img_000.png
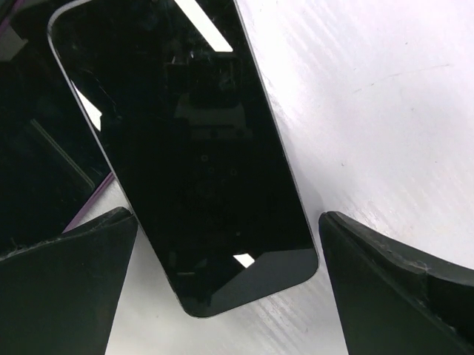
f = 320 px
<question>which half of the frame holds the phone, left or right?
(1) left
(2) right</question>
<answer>1</answer>
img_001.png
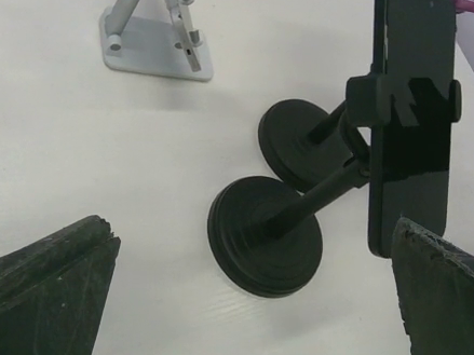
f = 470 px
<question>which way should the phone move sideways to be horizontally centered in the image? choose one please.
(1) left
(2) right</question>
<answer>1</answer>
